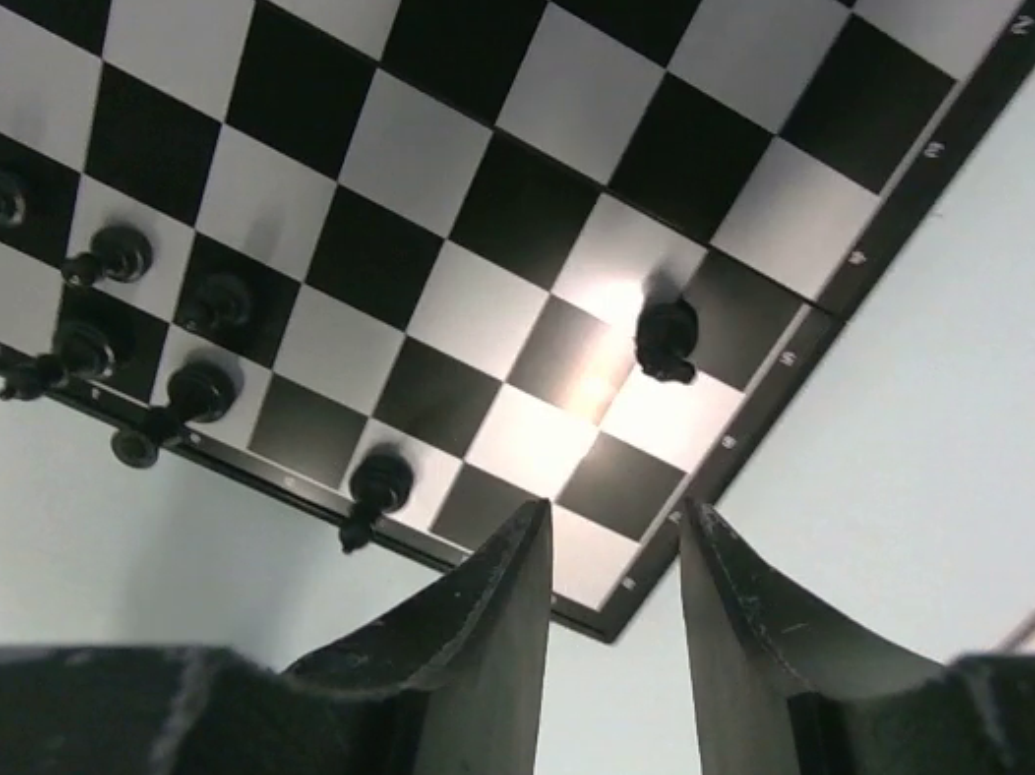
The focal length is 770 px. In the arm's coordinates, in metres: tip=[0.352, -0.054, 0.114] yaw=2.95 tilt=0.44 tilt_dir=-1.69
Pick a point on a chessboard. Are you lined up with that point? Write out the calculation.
Chessboard: pixel (447, 160)
Where the gripper would land: (627, 365)
Gap right in the picture ≈ -0.046 m
Gap up in the picture ≈ 0.057 m
Picture right, in the arm's axes = (cos(yaw), sin(yaw)) = (cos(2.95), sin(2.95)) = (-0.982, 0.190)
Picture up, in the arm's axes = (-sin(yaw), cos(yaw)) = (-0.190, -0.982)
Move = gap right × picture right + gap up × picture up = -0.046 × (-0.982, 0.190) + 0.057 × (-0.190, -0.982) = (0.034, -0.065) m
Target = tip + move = (0.352, -0.054) + (0.034, -0.065) = (0.386, -0.119) m
Distance to move = √(0.034² + (-0.065)²) = 0.073 m
Lined up (within 0.02 m)? 0.073 ≥ 0.02, so no
